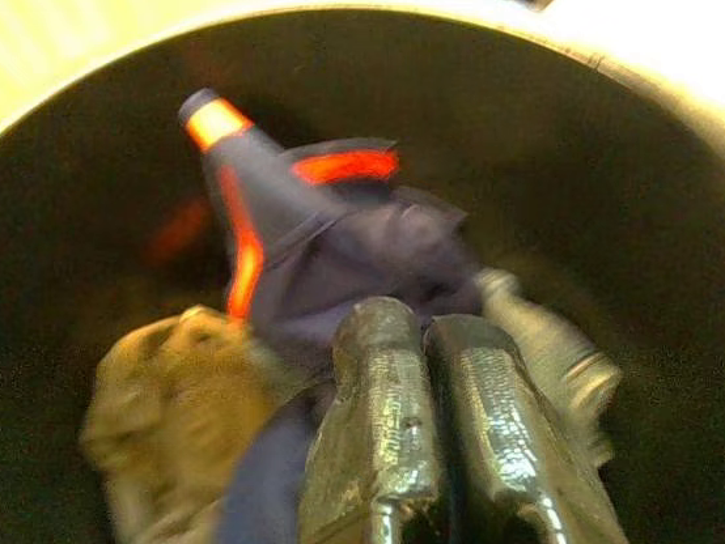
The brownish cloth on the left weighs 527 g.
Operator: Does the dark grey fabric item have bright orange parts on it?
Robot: Yes
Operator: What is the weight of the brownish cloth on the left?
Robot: The brownish cloth on the left weighs 527 g.
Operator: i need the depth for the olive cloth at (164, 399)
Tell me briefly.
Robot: 29.0 centimeters.
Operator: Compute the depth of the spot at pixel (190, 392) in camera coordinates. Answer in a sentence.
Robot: The camera is 29.1 centimeters from the spot at pixel (190, 392).
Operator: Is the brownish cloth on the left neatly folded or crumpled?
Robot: Crumpled
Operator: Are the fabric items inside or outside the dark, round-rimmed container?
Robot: Inside
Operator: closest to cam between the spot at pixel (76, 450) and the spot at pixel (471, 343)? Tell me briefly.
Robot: The spot at pixel (471, 343).
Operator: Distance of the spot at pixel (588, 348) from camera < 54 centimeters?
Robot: yep
